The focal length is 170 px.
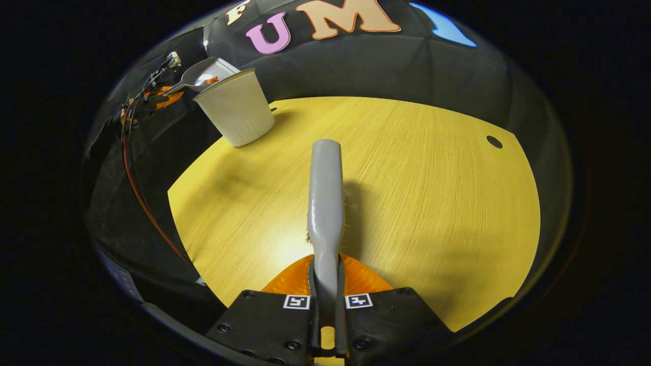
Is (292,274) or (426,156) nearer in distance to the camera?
(292,274)

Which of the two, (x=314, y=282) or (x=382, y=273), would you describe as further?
(x=382, y=273)

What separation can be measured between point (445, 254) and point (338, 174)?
0.141 m

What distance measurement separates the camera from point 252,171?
261 mm

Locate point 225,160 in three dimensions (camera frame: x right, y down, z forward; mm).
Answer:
(-228, -68, 317)

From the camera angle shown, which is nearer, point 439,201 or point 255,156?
point 439,201

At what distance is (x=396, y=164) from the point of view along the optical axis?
200mm

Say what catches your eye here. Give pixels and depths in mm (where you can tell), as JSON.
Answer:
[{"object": "tilted dustpan", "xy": [199, 77]}, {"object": "bin", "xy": [238, 114], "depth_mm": 269}, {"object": "red cable", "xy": [152, 219]}, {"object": "grey small broom", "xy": [325, 198], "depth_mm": 126}, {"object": "yellow desktop", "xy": [417, 192], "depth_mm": 168}]

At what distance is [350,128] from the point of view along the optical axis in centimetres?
27.4

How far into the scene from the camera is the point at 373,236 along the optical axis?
5.95 inches

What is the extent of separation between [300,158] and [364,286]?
0.713 feet

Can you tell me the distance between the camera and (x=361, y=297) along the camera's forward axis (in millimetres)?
65

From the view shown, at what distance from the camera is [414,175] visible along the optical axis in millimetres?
183

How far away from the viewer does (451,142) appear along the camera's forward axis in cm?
20.2

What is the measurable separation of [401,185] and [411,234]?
0.220 ft

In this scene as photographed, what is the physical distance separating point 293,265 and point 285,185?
137 mm

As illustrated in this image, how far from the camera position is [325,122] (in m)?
0.309

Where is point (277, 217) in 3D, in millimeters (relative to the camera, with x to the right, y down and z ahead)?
(-59, 43, 190)
